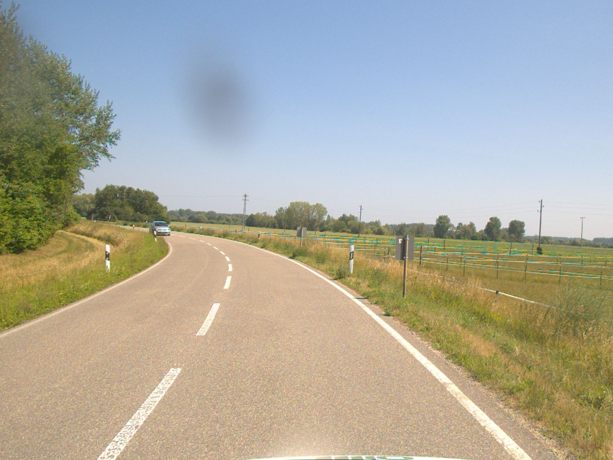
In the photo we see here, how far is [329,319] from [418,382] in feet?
14.2

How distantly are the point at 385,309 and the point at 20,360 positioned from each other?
246 inches

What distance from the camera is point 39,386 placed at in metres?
6.13

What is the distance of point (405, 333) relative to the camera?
896 cm

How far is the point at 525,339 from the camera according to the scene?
381 inches

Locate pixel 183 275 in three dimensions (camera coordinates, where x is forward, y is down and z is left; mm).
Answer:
(19640, 1352, 3865)

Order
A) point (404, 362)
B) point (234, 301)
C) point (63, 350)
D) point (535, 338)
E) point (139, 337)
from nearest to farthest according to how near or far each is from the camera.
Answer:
point (404, 362) → point (63, 350) → point (139, 337) → point (535, 338) → point (234, 301)

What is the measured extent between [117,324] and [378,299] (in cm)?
525

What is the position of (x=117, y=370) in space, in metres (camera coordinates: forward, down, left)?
(6.75, 1.44, 2.03)

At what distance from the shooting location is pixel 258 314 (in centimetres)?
1086

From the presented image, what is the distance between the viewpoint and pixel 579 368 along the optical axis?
7.45 m

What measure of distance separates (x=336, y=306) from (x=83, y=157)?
124ft

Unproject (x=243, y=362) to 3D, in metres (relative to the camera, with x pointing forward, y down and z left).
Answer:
(7.06, 1.43, 0.71)

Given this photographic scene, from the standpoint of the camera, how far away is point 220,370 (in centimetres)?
674

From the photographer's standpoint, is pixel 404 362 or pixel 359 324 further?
pixel 359 324

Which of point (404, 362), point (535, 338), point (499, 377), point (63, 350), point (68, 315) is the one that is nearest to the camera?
point (499, 377)

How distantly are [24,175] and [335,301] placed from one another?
30928 mm

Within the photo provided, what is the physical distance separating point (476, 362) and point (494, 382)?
761 mm

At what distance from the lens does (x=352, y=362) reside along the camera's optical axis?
6993 mm

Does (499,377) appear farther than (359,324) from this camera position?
No

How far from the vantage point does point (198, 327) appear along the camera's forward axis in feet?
31.1

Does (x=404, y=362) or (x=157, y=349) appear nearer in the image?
(x=404, y=362)

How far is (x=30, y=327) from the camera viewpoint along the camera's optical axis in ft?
32.7
